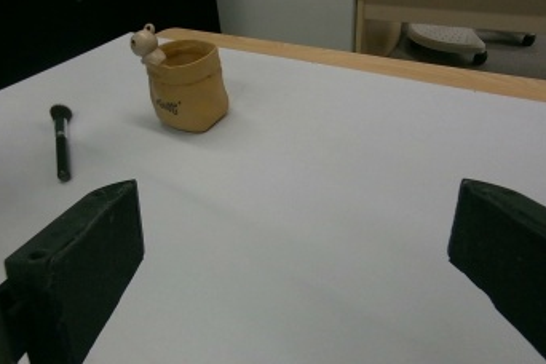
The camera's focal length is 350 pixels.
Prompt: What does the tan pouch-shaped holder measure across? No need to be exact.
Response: roughly 74 mm

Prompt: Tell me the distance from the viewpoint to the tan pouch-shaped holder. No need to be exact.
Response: roughly 340 mm

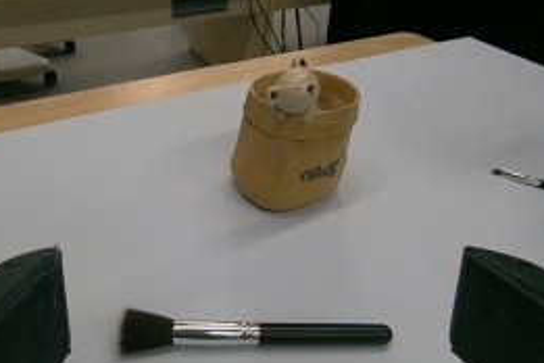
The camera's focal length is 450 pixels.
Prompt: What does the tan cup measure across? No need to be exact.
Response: roughly 73 mm

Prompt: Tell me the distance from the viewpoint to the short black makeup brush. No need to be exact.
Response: roughly 241 mm

